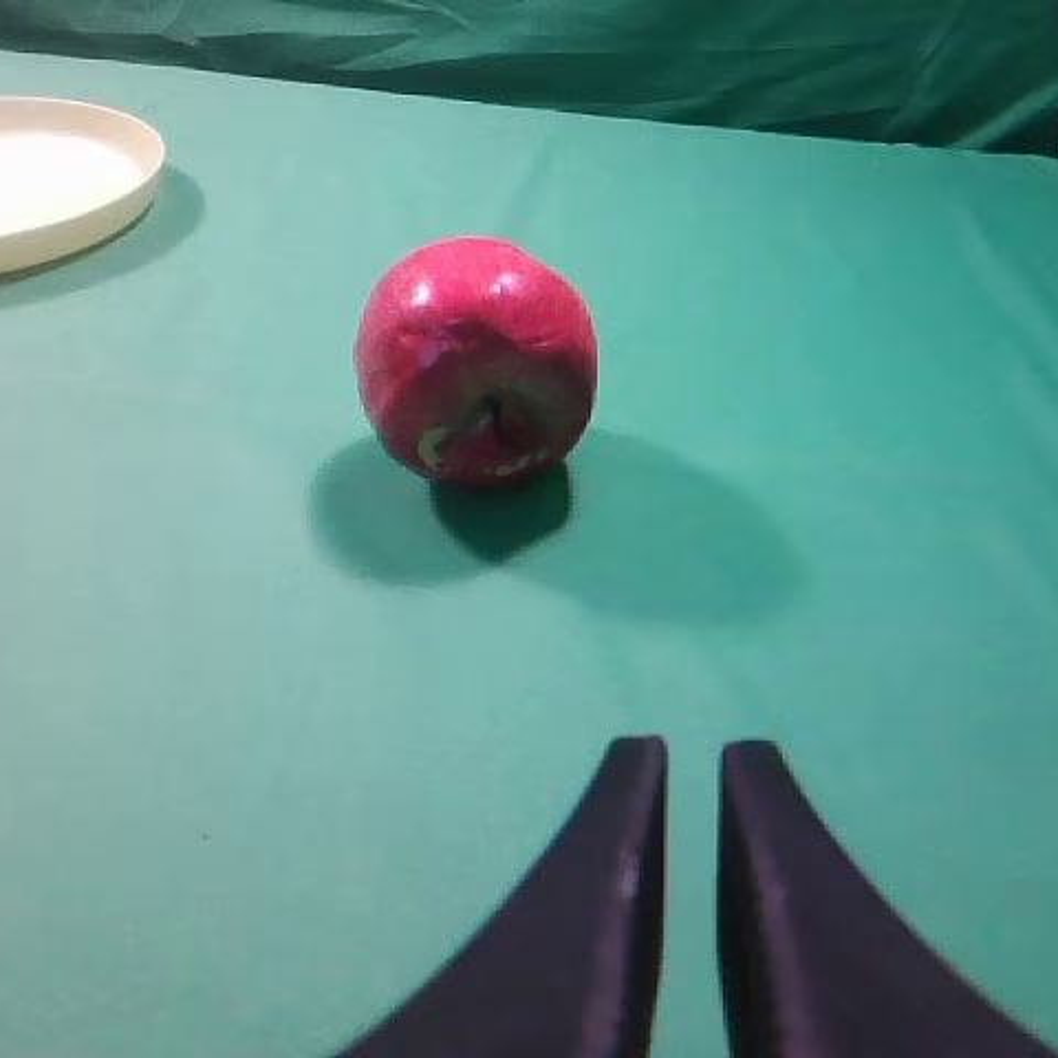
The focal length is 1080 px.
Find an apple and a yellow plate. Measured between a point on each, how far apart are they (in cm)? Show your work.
Apple: at (474, 360), depth ≈ 32.5 cm
Yellow plate: at (82, 199), depth ≈ 51.4 cm
Gap across the image ≈ 24.1 cm
Depth gap = 51.4 - 32.5 = 18.9 cm
Total distance = √(gap across the image² + depth gap²) = √(24.1² + 18.9²) = 30.6 cm
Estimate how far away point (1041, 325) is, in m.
0.489
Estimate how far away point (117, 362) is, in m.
0.414
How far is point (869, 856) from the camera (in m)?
0.267
